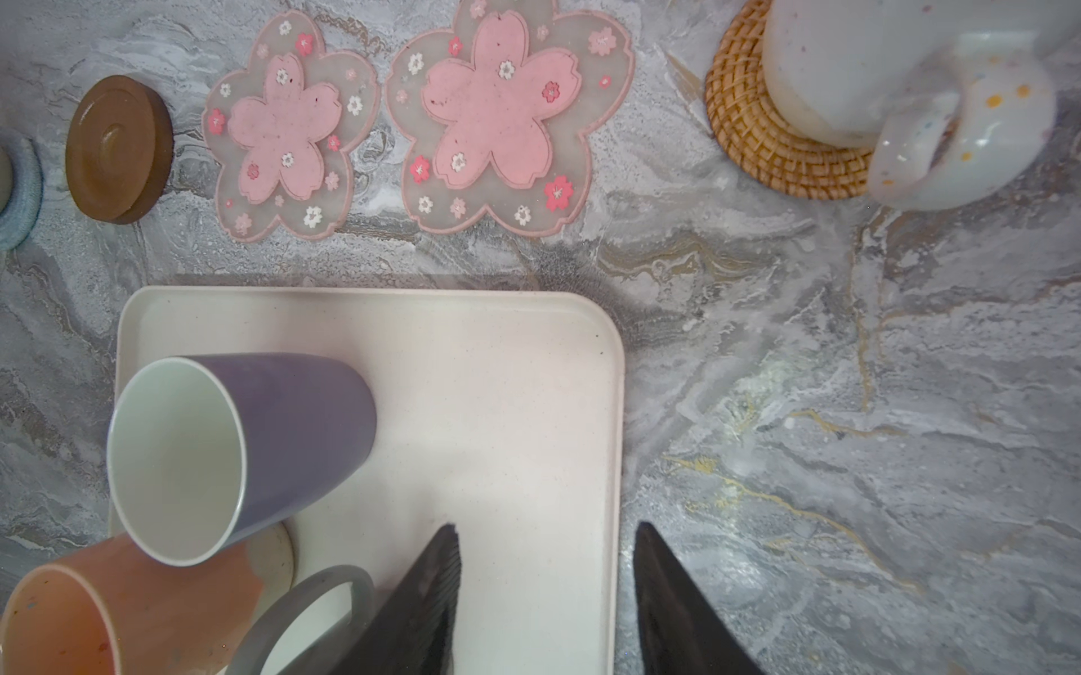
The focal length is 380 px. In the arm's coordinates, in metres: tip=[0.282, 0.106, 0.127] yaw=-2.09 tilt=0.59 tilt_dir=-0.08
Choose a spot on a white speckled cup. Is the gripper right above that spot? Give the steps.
White speckled cup: pixel (866, 71)
Going straight down, the gripper lands at: (597, 442)
Offset right in the image ≈ 0.094 m
Offset up in the image ≈ 0.128 m
Image right, in the arm's axes = (cos(yaw), sin(yaw)) = (cos(-2.09), sin(-2.09)) = (-0.496, -0.868)
Image up, in the arm's axes = (-sin(yaw), cos(yaw)) = (0.868, -0.496)
Move = offset right × image right + offset up × image up = 0.094 × (-0.496, -0.868) + 0.128 × (0.868, -0.496) = (0.064, -0.145) m
Target = tip + move = (0.282, 0.106) + (0.064, -0.145) = (0.346, -0.039) m
Distance to move = √(0.064² + (-0.145)²) = 0.158 m
Lined up (within 0.02 m)? 0.158 ≥ 0.02, so no
